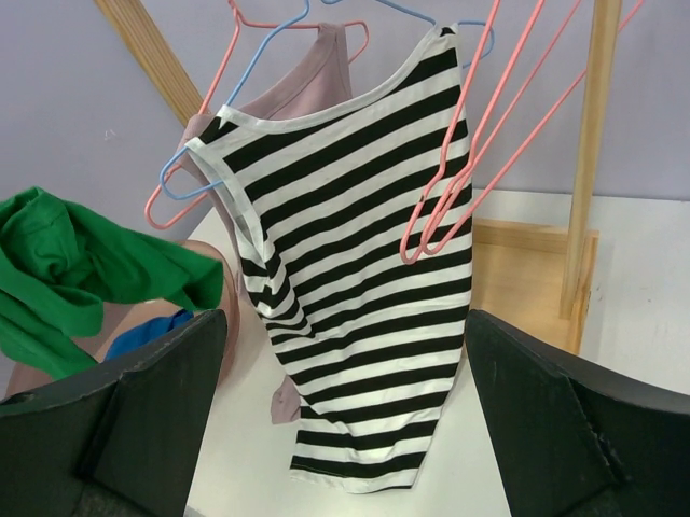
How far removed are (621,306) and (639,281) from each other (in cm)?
5.4

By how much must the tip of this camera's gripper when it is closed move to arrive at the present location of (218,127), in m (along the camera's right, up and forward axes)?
(-0.117, 0.143, 0.233)

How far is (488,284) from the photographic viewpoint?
69.0 centimetres

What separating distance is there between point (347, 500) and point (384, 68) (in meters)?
0.672

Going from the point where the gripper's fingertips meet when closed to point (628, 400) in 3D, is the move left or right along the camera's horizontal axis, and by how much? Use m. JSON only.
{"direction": "right", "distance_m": 0.048}

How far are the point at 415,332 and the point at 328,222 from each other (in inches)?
8.20

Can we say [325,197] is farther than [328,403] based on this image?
No

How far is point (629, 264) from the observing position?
64.3 centimetres

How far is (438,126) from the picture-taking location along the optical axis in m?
0.482

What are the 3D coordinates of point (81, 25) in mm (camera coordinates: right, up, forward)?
(-505, 449, 786)

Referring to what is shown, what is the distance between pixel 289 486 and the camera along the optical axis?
58.4cm

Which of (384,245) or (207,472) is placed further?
(207,472)

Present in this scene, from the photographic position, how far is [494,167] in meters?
0.793

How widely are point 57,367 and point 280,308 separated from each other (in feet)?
0.770

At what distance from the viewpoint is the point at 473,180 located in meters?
0.840

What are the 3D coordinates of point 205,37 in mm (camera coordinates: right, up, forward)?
(-285, 448, 828)

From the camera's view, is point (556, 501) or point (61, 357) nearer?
point (556, 501)

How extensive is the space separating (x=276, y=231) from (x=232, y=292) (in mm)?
282

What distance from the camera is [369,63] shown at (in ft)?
2.379

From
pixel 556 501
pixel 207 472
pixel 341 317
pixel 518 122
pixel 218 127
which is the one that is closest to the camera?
pixel 556 501

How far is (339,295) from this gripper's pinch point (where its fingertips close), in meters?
0.414

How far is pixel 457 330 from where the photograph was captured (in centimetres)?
57.1

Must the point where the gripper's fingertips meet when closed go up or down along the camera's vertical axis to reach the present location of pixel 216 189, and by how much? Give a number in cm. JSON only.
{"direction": "up", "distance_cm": 9.3}

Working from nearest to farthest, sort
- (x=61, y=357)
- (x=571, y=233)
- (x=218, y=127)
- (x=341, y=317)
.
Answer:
1. (x=218, y=127)
2. (x=61, y=357)
3. (x=571, y=233)
4. (x=341, y=317)

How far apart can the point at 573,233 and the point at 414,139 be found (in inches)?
8.14

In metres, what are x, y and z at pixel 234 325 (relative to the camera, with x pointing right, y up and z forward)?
(-0.186, -0.102, 0.684)

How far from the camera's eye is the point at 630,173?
0.693 metres
